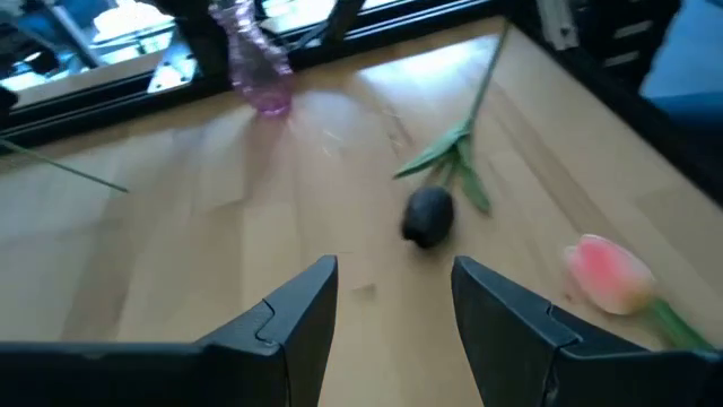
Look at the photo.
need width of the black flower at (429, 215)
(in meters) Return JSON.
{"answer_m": 0.034}
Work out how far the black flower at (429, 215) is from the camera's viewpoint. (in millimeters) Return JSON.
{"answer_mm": 241}
